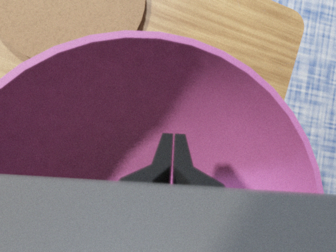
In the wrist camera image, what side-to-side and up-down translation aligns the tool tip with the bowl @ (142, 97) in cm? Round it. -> Jog 2 cm left and 2 cm up.
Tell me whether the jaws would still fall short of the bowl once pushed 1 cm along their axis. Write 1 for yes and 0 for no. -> 1
